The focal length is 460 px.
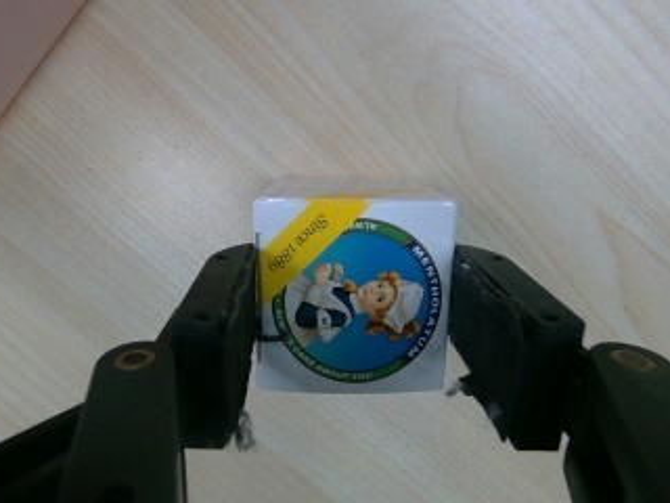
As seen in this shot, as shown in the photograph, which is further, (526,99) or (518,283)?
(526,99)

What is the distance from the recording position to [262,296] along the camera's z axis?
0.086 meters

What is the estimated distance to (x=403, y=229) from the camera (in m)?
0.085

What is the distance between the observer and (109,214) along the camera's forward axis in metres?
0.157

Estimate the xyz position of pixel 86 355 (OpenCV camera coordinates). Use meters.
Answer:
(-0.095, 0.040, 0.169)

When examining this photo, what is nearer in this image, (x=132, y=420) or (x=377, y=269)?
(x=132, y=420)

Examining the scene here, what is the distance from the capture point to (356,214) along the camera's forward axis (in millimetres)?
83

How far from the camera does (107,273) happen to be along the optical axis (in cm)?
16.2

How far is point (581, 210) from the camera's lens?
16.3 centimetres

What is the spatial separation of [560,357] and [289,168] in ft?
0.355

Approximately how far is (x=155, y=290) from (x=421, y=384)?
112mm

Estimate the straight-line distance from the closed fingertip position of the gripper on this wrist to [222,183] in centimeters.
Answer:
6.9

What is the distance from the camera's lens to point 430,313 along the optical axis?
0.290ft

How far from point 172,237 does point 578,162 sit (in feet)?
0.473

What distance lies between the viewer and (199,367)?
0.070 meters

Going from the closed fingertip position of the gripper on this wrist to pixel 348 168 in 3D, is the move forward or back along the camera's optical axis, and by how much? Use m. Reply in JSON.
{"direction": "forward", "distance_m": 0.045}

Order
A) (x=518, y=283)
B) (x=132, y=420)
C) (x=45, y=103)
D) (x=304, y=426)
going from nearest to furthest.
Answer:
(x=132, y=420) → (x=518, y=283) → (x=45, y=103) → (x=304, y=426)

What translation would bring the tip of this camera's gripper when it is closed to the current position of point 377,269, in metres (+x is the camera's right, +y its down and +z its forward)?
(0.005, -0.005, -0.027)

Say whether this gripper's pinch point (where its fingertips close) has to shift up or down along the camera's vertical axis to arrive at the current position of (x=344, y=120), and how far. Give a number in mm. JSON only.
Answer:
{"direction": "up", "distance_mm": 53}

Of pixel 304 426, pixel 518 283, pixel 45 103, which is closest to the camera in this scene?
pixel 518 283

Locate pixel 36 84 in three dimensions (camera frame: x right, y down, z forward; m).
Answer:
(-0.100, -0.056, 0.147)

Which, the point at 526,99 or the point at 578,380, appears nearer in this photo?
the point at 578,380

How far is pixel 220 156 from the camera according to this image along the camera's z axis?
6.08 inches

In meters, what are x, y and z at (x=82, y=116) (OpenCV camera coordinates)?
(-0.086, -0.046, 0.150)

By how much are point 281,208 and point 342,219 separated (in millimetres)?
11

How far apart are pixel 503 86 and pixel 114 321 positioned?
0.529 ft
